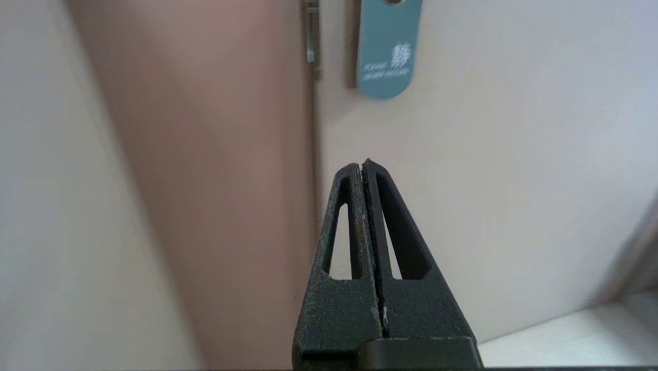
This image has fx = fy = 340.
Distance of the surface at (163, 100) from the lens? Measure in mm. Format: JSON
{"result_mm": 536}

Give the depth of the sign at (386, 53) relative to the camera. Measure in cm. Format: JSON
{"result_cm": 45.9}

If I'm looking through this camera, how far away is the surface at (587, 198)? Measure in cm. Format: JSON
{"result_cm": 83.1}

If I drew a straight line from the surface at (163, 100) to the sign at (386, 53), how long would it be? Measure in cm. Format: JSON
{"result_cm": 35.0}

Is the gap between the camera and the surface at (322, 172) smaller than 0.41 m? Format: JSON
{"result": false}

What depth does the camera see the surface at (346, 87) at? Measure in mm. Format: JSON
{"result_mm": 539}

